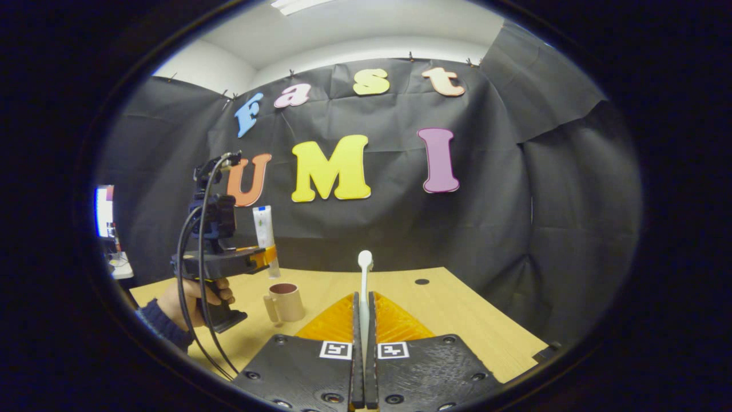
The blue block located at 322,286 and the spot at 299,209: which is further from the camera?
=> can't see any blue block
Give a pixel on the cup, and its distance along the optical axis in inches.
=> 283,302, 13.3 inches
